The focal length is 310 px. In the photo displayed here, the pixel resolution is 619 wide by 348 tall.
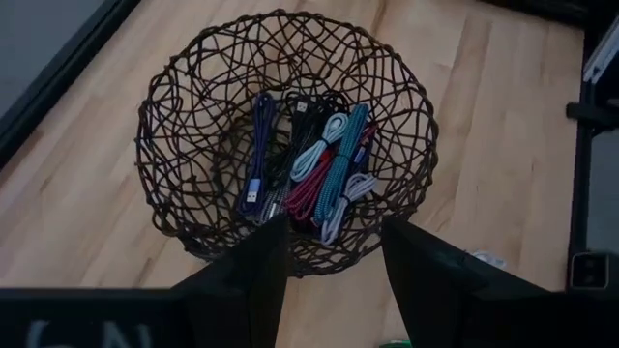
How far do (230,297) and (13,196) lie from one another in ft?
1.65

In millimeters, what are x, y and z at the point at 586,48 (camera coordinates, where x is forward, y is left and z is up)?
(514, -456, 212)

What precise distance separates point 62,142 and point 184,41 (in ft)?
0.76

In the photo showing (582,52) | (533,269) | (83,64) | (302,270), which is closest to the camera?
(302,270)

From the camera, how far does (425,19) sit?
0.53 m

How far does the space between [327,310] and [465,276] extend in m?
0.33

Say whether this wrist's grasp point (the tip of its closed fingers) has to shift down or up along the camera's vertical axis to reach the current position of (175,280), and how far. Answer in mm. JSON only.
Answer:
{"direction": "down", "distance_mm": 104}

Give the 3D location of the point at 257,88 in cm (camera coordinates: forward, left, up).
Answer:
(46.0, 7.9, 13.0)

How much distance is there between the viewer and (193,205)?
0.40 metres

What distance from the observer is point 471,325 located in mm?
58

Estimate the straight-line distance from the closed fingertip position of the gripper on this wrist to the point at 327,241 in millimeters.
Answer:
237

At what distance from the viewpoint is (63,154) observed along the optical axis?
421 millimetres

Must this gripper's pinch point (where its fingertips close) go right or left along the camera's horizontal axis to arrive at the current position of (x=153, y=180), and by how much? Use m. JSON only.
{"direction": "left", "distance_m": 0.169}

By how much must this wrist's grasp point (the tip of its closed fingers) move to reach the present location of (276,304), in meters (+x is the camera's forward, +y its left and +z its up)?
(-0.024, 0.020, -0.016)

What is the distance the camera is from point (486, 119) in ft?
1.51

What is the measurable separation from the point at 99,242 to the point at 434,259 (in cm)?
42.8

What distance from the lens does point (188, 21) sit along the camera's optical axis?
51.3 cm

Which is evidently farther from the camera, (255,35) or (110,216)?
(255,35)

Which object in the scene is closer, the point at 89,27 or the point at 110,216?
the point at 110,216

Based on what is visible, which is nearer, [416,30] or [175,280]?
[175,280]

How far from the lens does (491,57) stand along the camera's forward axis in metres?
0.51

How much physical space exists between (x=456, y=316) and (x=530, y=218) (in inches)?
17.05

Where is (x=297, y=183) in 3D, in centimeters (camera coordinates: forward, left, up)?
(37.8, 1.7, -0.8)

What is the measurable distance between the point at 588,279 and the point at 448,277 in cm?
41.6

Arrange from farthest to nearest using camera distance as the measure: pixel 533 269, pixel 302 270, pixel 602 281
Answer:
pixel 533 269
pixel 602 281
pixel 302 270

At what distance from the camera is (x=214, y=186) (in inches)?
16.00

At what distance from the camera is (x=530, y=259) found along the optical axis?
39.0 cm
